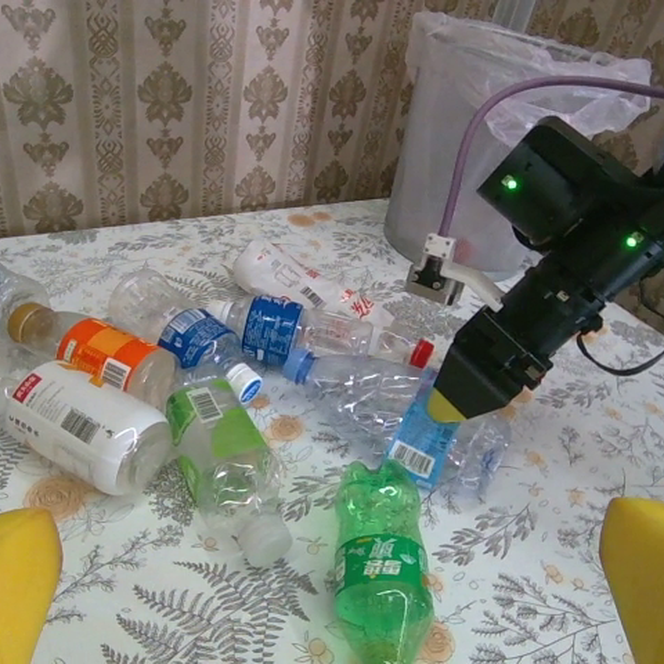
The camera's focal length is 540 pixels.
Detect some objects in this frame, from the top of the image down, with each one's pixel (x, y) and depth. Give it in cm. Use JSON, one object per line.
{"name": "white plastic bottle", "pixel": [263, 267], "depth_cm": 59.1}
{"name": "white plastic bottle", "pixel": [144, 305], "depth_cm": 50.8}
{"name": "clear bottle blue label", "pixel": [271, 323], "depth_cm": 49.8}
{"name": "white plastic bottle", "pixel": [269, 328], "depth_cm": 49.8}
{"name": "clear bottle blue label", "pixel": [192, 334], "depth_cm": 46.4}
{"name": "clear bottle orange label", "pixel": [97, 347], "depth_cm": 43.0}
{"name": "clear bottle green label", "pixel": [208, 423], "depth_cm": 38.9}
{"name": "clear bottle white label", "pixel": [87, 428], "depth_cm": 35.9}
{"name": "white plastic bottle", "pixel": [230, 469], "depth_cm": 36.7}
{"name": "clear bottle green label", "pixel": [365, 559], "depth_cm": 32.8}
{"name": "green plastic bottle", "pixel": [385, 606], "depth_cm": 31.3}

